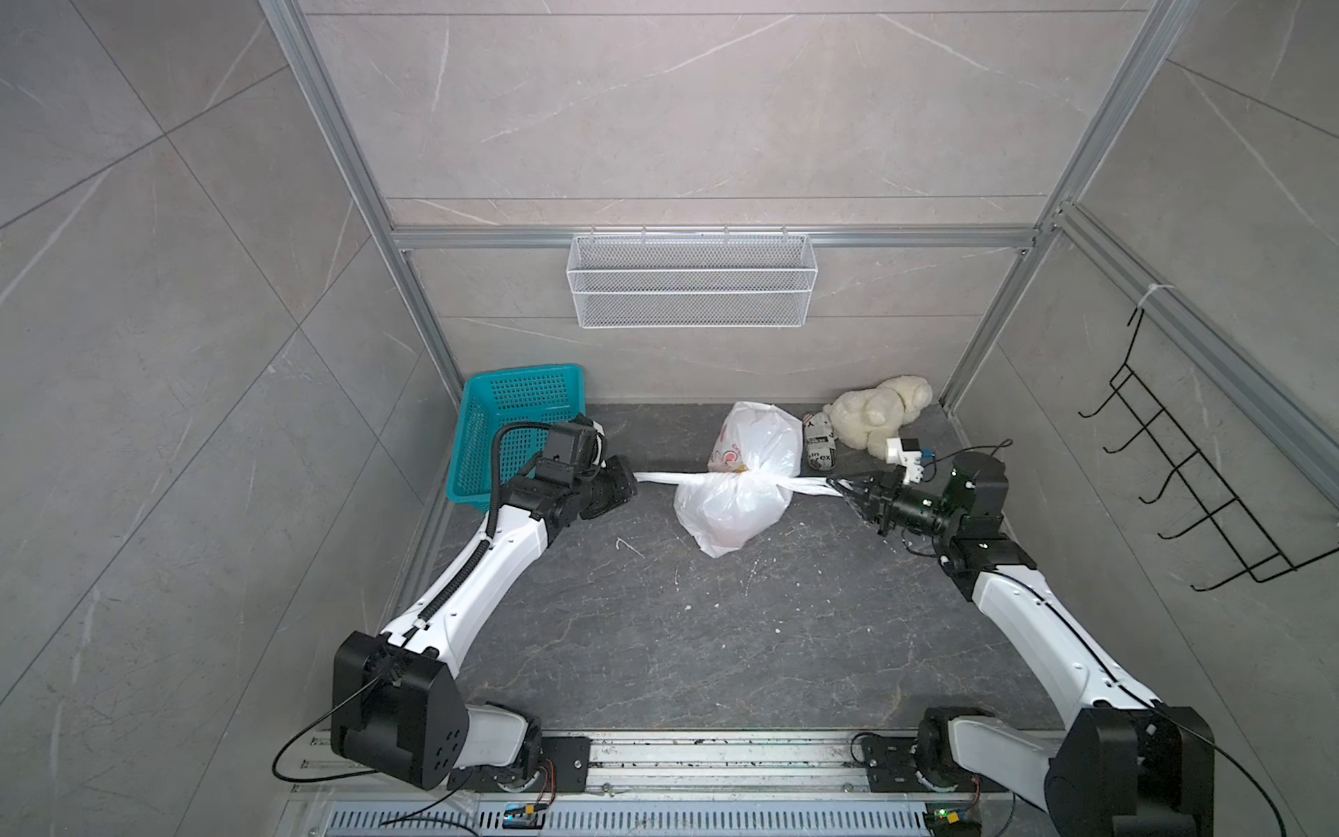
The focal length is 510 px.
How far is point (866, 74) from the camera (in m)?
0.760
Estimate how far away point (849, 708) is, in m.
0.806
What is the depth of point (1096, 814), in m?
0.400
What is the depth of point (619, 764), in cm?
76.5
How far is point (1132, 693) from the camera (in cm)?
43.0
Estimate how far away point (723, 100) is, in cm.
77.3
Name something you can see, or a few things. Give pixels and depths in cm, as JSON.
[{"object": "black wire hook rack", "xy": [1220, 506], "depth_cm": 63.8}]
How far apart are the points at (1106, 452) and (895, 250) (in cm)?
49.2
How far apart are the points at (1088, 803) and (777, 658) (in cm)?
48.3
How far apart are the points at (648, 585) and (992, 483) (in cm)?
58.4
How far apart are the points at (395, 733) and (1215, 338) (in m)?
1.002
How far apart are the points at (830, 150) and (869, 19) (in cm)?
16.8
